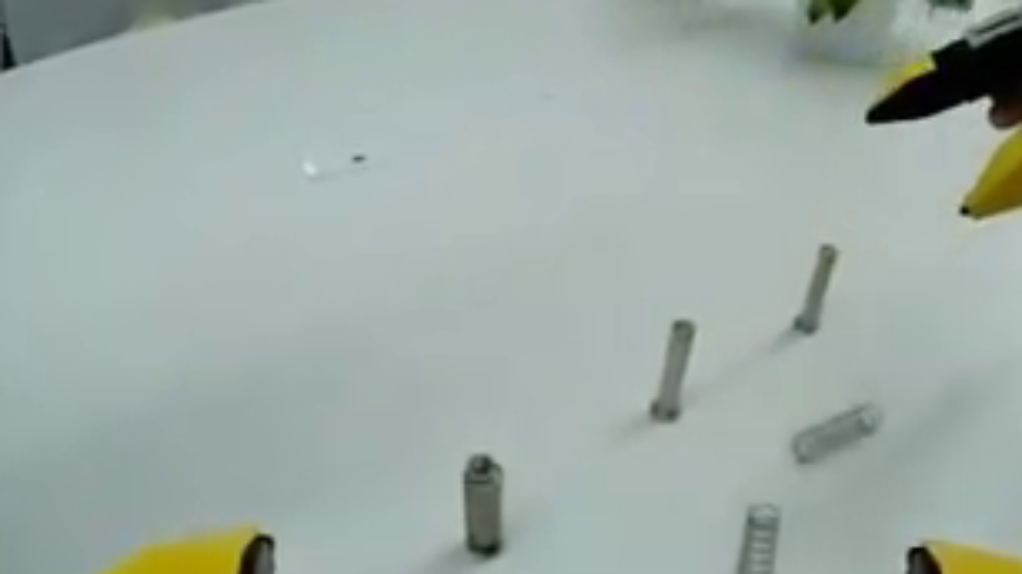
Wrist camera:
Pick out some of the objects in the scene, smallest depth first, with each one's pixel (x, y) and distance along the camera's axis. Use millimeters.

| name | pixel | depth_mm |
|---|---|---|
| metal cylinder | [482, 475] | 250 |
| metal cylinder | [860, 422] | 345 |
| metal cylinder | [666, 405] | 347 |

